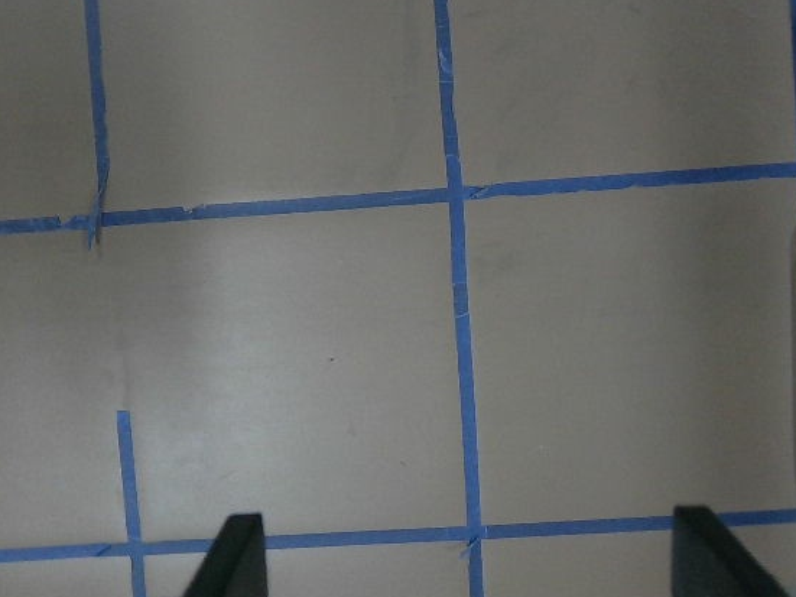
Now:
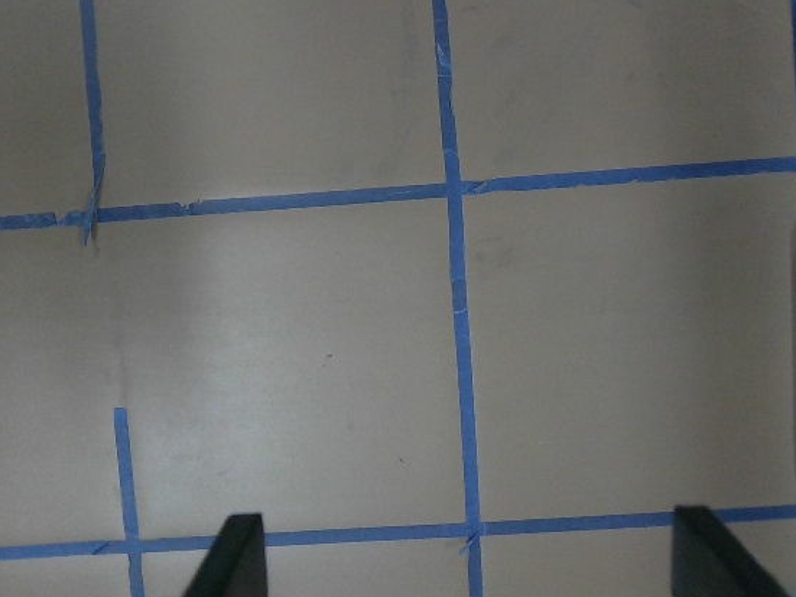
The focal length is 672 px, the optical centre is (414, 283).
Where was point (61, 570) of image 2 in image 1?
[63, 572]
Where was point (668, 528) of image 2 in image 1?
[668, 531]
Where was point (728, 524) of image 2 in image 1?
[728, 526]
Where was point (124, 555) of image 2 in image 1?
[127, 558]
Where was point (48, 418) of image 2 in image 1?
[51, 421]
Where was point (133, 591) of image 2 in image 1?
[135, 593]
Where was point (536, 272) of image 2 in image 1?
[537, 276]
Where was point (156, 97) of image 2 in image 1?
[160, 102]
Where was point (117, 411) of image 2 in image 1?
[120, 414]
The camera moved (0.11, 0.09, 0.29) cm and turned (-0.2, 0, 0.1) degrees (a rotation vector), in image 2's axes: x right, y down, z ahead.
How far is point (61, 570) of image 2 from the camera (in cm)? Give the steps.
Match in image 1: (63, 572)
Lens distortion: small
Corrected for the turn = (63, 572) rotated by (0.2, 0, -0.1) degrees = (64, 570)
Shift in x = 64 - 61 = 3 px, too small to triangulate
Depth: about 48.9 cm
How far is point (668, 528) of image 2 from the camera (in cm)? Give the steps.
Match in image 1: (668, 531)
Lens distortion: small
Corrected for the turn = (668, 531) rotated by (0.2, 0, -0.1) degrees = (668, 528)
Shift in x = 668 - 668 = 0 px, too small to triangulate
Depth: about 47.1 cm
